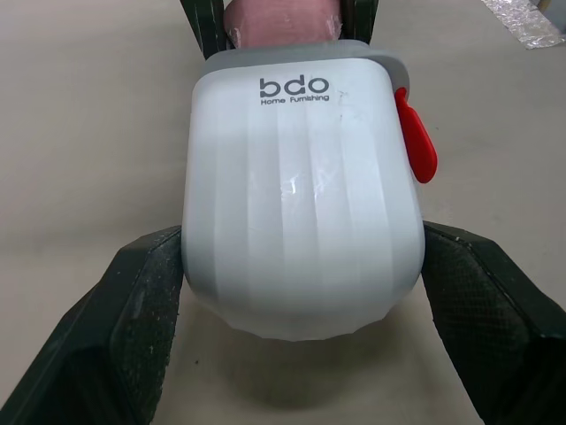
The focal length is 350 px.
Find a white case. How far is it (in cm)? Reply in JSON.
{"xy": [303, 236], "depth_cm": 7.5}
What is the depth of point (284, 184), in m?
0.080
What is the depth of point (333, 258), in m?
0.074
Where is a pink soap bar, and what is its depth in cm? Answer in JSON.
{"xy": [254, 22], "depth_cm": 12.0}
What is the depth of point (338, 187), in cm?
8.0
